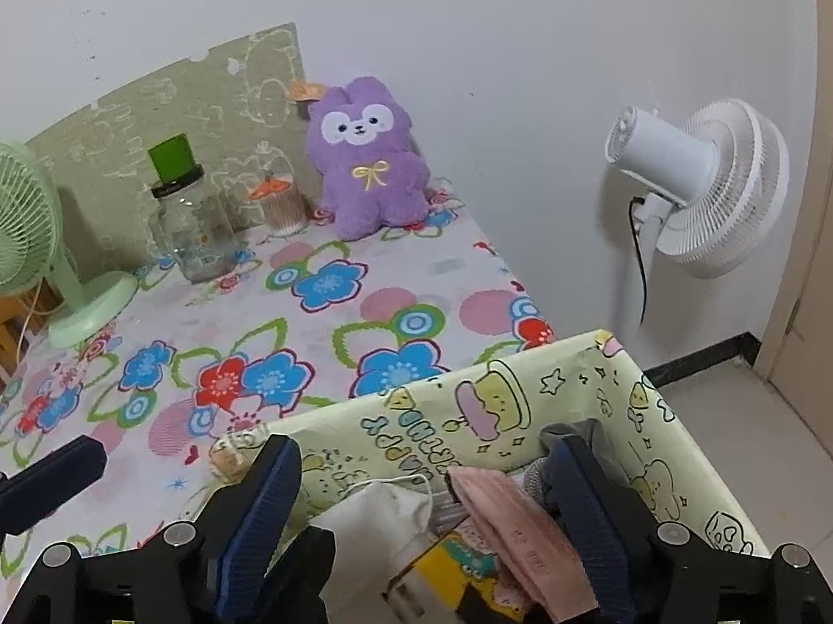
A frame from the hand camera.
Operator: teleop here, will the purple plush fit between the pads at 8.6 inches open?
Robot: Yes
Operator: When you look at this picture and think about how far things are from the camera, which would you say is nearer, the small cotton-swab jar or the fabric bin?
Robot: Comparing the small cotton-swab jar and the fabric bin, the smaller distance from the camera belongs to the fabric bin.
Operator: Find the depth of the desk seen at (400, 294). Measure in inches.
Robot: Relative to the camera, the desk sits at a depth of 17.3 inches.
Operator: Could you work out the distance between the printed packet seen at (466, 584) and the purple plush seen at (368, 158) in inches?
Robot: The distance of the printed packet from the purple plush is about 19.0 inches.
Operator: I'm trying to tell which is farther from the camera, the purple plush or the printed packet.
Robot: Comparing the printed packet and the purple plush, the more distant object is the purple plush.
